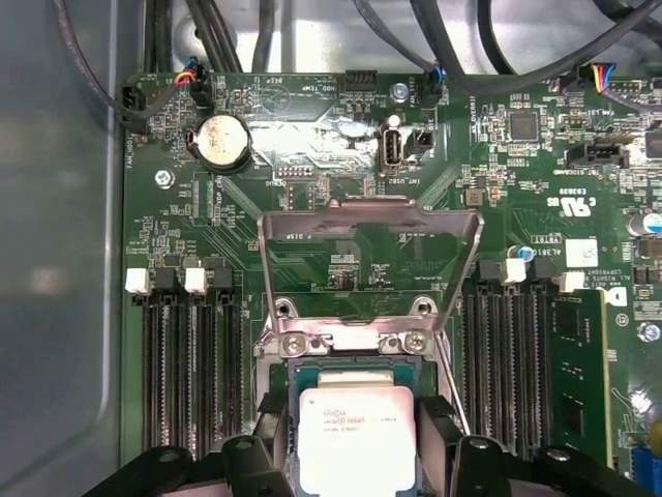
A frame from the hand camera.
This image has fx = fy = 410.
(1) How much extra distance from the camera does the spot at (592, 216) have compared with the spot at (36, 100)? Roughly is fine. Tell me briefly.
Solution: Just about 5cm.
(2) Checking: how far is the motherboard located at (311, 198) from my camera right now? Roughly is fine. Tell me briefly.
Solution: The motherboard located at (311, 198) sits about 17cm away.
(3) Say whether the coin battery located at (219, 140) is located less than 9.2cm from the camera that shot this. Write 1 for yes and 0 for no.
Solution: 0
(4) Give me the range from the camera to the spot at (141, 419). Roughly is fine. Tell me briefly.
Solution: Estimated at 16cm.
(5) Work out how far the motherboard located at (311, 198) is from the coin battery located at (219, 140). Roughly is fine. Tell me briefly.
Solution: About 4cm.
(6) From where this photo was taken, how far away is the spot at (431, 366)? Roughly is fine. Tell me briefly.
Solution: The camera is 16cm from the spot at (431, 366).
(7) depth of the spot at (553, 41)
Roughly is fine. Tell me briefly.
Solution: The depth is 19cm.
